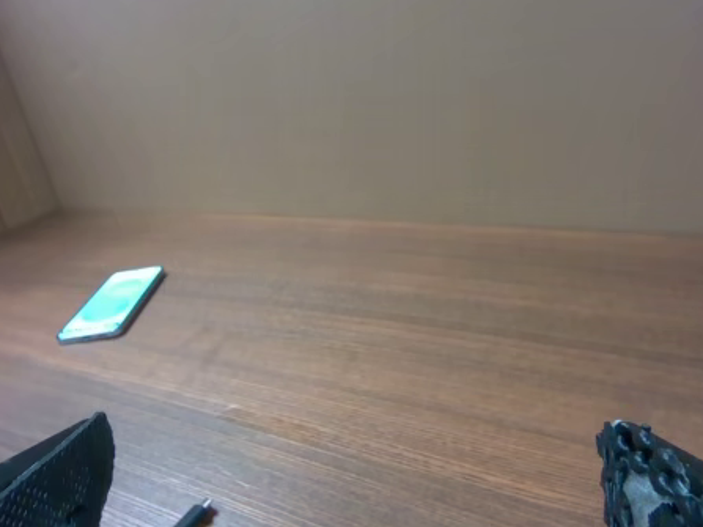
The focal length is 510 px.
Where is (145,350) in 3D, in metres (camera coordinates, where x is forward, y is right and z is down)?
(0.487, -0.195, 0.082)

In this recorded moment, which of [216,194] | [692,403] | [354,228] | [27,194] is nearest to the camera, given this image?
[692,403]

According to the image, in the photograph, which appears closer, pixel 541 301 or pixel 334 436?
pixel 334 436

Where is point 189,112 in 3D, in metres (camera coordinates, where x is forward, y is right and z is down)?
(0.758, -0.240, -0.225)

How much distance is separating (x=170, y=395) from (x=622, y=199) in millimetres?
496

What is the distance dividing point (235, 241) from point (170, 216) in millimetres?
205

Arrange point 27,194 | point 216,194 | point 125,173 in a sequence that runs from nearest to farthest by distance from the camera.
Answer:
point 216,194
point 125,173
point 27,194

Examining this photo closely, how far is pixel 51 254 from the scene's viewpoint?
766 mm

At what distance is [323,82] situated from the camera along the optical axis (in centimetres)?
64.3

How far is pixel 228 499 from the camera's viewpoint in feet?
1.04

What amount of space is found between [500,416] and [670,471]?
11.24 inches

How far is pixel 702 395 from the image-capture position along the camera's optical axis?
33.5 cm

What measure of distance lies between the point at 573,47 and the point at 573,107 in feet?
0.20

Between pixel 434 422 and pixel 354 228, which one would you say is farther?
pixel 354 228

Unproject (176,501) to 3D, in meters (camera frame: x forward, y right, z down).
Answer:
(0.322, -0.109, 0.149)

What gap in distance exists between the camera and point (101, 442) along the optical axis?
0.09 m

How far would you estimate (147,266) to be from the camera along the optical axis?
0.67 metres

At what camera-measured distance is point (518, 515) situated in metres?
0.28

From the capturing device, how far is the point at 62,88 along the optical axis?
2.810 ft

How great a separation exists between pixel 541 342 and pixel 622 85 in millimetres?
283

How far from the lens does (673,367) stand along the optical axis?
1.186 ft

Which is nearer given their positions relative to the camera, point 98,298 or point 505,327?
point 505,327

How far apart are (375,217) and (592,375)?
1.277 ft
